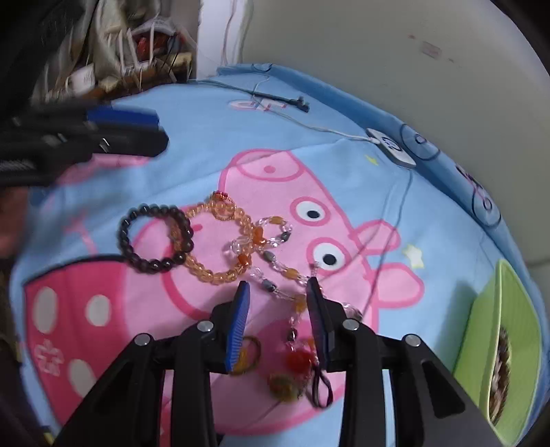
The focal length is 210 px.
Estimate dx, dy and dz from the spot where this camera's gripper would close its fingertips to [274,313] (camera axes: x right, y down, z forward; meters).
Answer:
(-0.002, 0.011, -0.009)

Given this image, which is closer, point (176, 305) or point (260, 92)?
point (176, 305)

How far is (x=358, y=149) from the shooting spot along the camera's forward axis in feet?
0.862

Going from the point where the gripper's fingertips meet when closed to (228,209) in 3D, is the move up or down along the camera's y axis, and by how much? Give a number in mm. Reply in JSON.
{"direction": "up", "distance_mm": 56}

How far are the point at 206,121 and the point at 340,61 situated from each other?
30.5cm

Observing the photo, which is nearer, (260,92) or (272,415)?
(272,415)

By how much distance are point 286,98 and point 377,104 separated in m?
0.174

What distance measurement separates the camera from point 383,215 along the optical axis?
7.41 inches

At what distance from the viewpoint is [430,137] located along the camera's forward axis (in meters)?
0.258

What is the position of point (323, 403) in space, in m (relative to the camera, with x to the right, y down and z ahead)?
(0.027, 0.096, 0.089)

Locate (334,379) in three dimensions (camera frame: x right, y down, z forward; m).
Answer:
(0.034, 0.085, 0.099)

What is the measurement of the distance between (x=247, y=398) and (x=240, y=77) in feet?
1.919

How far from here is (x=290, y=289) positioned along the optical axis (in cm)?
13.2

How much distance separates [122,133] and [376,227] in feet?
0.662

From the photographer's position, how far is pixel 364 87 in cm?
30.4

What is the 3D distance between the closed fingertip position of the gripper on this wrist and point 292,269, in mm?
18

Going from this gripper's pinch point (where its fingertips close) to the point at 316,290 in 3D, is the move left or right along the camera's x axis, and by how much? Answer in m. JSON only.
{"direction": "right", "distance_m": 0.019}

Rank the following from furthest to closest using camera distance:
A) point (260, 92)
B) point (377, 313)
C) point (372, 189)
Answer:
point (260, 92) > point (372, 189) > point (377, 313)

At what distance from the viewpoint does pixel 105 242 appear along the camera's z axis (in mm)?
126

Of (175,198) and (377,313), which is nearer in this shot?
(377,313)

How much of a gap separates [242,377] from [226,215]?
0.114 metres

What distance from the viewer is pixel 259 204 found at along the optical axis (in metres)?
0.171

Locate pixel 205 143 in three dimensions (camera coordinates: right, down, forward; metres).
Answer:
(-0.081, -0.102, 0.213)

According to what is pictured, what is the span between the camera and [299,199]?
0.181 metres

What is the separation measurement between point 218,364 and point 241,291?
0.148 ft

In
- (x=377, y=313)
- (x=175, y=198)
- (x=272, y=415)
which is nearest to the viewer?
(x=272, y=415)

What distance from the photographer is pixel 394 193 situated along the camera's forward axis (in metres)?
0.216
